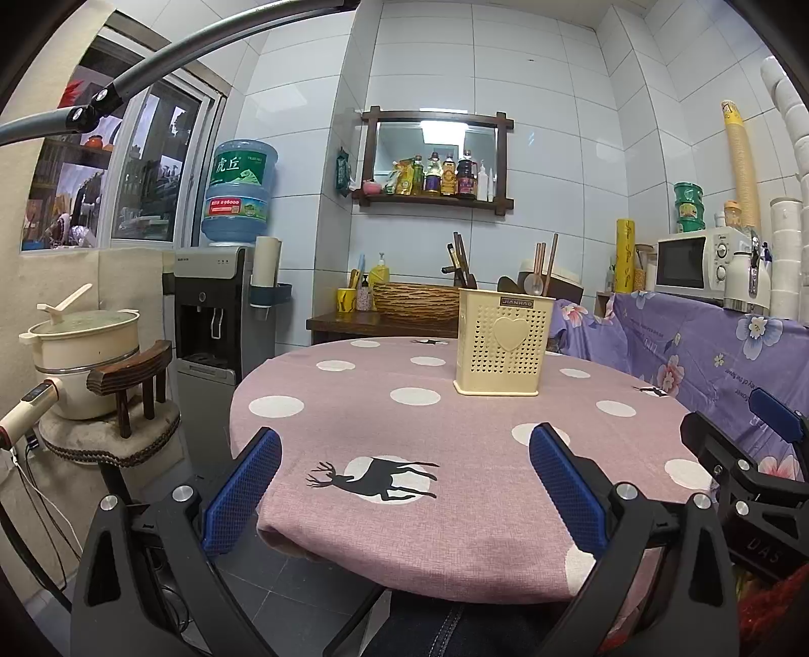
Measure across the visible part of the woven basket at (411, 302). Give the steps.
Actual span: about 13.4 cm
Edge pixels: (414, 321), (416, 284)
Span in pixels = sqrt((416 - 414)^2 + (321 - 284)^2) = 37 px
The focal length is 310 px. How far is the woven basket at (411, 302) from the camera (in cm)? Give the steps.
Distance = focal length * actual span / span in pixels = 310 * 13.4 / 37 = 112.3 cm
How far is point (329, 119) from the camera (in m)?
1.01
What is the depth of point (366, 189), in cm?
135.0
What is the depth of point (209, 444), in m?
1.00
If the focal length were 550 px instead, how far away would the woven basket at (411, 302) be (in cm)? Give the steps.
Distance = focal length * actual span / span in pixels = 550 * 13.4 / 37 = 199.2 cm
